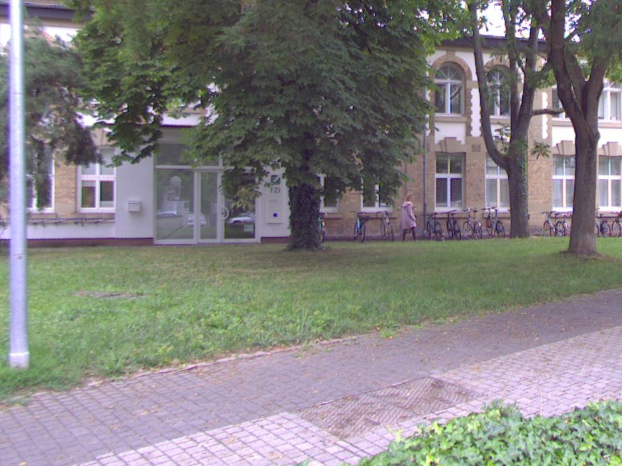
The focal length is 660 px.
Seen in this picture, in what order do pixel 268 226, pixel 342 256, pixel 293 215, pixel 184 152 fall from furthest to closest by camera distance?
1. pixel 268 226
2. pixel 293 215
3. pixel 342 256
4. pixel 184 152

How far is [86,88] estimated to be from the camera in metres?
17.3

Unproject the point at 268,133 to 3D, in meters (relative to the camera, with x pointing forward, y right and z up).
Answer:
(10.67, -0.64, 1.52)

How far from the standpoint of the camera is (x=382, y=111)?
41.3ft

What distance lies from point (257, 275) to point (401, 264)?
270 centimetres

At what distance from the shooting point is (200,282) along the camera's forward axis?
11006 mm

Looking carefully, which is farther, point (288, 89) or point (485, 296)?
point (288, 89)

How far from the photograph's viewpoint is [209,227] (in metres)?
24.6

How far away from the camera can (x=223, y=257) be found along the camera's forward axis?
52.6 feet

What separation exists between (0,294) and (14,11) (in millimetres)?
6138

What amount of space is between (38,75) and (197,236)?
7424 millimetres

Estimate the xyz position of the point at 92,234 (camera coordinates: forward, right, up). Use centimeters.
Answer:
(2254, -679, -2)

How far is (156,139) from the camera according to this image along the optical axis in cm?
2233

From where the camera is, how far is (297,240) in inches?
685

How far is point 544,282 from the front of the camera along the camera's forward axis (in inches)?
381

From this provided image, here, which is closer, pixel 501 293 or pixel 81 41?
pixel 501 293

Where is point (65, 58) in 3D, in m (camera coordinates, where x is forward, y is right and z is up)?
(17.29, -5.90, 4.15)

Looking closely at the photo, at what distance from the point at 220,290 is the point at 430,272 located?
357 cm

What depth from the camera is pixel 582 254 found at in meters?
12.3

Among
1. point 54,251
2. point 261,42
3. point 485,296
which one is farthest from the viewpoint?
point 54,251

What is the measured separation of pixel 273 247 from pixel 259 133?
8304mm

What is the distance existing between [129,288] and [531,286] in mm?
6178
